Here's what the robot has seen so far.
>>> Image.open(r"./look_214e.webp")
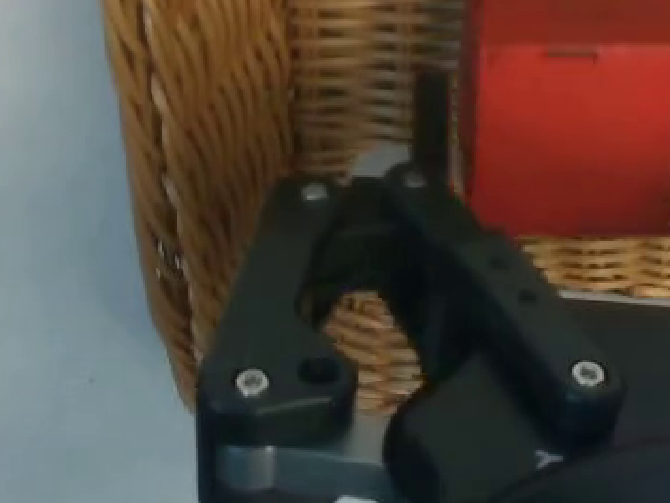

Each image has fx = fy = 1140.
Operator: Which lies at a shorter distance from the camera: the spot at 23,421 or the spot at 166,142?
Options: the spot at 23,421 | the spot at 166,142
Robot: the spot at 166,142
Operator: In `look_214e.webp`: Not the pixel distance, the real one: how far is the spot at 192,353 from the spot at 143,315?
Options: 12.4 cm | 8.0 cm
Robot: 8.0 cm
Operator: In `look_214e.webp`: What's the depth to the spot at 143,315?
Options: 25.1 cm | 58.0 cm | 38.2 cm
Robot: 38.2 cm
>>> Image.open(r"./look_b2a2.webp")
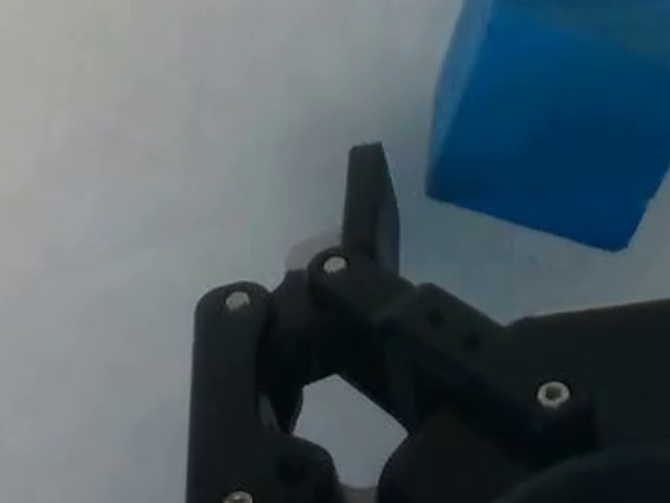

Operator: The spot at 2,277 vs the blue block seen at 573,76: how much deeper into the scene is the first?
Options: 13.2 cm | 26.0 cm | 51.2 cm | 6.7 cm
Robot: 13.2 cm
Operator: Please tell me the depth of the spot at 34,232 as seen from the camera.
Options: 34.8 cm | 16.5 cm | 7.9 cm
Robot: 34.8 cm
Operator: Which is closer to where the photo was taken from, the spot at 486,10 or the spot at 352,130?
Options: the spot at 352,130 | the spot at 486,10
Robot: the spot at 486,10
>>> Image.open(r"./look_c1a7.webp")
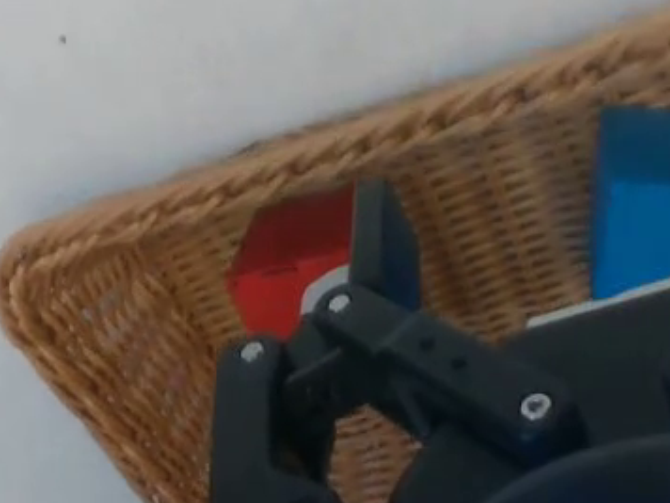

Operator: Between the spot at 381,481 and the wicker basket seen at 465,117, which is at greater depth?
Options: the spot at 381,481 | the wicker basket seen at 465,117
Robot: the spot at 381,481
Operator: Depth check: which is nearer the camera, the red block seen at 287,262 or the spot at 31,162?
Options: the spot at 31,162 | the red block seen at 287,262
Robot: the red block seen at 287,262
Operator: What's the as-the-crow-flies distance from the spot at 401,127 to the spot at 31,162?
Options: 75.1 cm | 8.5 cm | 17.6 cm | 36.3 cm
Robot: 17.6 cm
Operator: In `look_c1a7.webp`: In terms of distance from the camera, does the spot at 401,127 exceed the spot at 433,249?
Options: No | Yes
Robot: No
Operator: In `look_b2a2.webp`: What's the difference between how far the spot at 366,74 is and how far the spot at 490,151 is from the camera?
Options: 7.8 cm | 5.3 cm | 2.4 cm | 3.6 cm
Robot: 5.3 cm
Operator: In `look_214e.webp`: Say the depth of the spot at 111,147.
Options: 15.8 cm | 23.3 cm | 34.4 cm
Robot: 34.4 cm
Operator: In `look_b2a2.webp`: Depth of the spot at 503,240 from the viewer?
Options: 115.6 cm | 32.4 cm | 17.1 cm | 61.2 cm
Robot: 32.4 cm
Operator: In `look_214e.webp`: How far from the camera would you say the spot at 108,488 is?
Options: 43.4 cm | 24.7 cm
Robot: 43.4 cm
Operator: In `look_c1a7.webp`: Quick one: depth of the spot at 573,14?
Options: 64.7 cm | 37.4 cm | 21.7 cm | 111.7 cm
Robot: 37.4 cm
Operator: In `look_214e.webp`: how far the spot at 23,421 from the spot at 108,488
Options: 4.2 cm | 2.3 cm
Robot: 4.2 cm
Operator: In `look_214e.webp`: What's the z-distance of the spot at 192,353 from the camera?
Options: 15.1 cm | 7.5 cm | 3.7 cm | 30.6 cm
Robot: 30.6 cm
